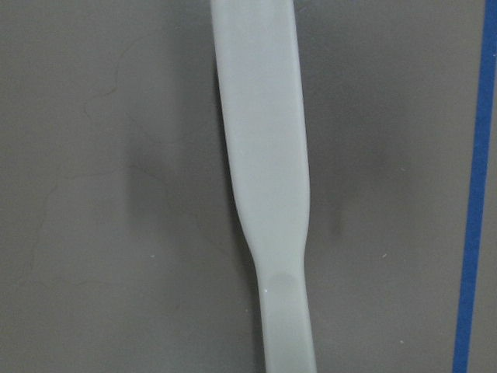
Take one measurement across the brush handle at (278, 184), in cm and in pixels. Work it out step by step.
Actual size ≈ 3.8 cm
Opposite edges: (233, 189), (309, 181)
Size in the image = √((309 - 233)² + (189 - 181)²) = 76 px
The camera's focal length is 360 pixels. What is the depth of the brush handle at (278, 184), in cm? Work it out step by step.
Depth = focal length · actual size / size in the image = 360 · 3.8 / 76 = 18.0 cm
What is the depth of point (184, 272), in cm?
23.5
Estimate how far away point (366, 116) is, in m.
0.224
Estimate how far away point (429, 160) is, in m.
0.227
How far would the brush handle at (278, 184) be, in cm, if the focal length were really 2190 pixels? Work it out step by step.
Depth = focal length · actual size / size in the image = 2190 · 3.8 / 76 = 109.5 cm
